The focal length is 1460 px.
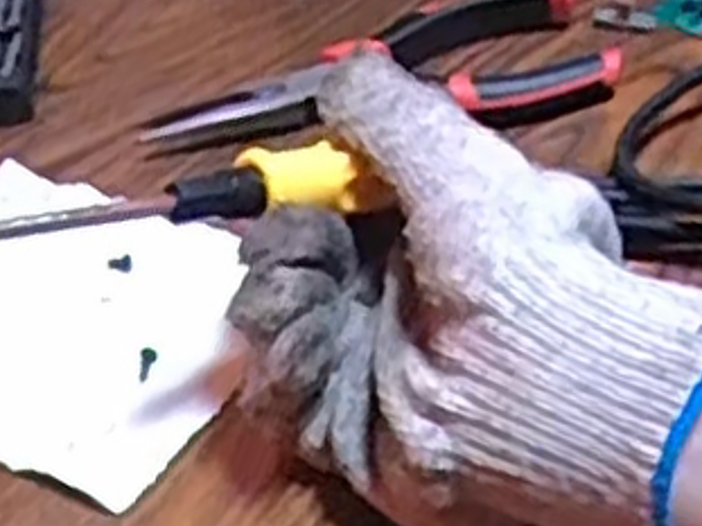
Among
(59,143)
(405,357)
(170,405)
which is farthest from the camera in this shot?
(59,143)

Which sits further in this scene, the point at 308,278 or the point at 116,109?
the point at 116,109

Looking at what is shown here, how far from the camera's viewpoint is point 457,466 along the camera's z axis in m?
0.322

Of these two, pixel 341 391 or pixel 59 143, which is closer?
pixel 341 391

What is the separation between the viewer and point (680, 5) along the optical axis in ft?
1.720

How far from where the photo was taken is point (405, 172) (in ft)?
1.172

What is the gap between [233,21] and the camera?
1.814 ft

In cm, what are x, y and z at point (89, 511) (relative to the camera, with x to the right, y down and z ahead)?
(-6.8, 6.4, 37.5)

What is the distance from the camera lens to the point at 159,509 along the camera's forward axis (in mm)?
373

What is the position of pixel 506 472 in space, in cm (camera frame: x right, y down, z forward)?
(3.4, 4.6, 31.9)

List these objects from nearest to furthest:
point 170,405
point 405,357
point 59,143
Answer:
1. point 405,357
2. point 170,405
3. point 59,143

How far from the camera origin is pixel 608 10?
52.4 cm

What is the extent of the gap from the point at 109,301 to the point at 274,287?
0.350 ft

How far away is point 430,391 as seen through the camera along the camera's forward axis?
0.327 meters

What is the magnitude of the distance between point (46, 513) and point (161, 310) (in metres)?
0.076

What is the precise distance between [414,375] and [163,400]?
0.098 m

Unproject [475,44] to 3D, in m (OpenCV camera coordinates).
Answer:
(0.044, -0.077, 0.519)

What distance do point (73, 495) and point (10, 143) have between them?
0.566 feet

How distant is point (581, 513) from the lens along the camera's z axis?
31.7cm

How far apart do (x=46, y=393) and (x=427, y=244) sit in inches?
5.36

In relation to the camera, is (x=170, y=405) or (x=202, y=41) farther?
(x=202, y=41)

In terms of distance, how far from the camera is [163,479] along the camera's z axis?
0.380 metres
